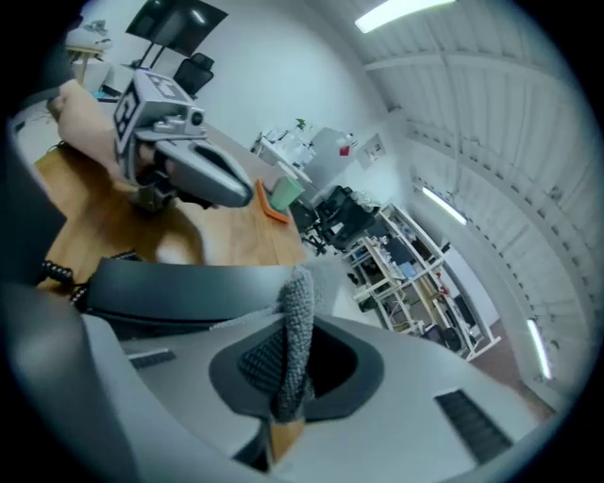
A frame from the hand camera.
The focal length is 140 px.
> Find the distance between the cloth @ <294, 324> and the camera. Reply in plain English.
Around 9 cm.
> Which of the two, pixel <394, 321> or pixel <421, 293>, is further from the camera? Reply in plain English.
Farther: pixel <394, 321>
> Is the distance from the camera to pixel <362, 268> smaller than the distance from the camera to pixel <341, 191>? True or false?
False.
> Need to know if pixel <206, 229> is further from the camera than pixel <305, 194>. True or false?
False.
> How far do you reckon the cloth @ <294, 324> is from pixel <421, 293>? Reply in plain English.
It comes to 308 cm.
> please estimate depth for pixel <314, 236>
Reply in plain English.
It's roughly 240 cm from the lens.
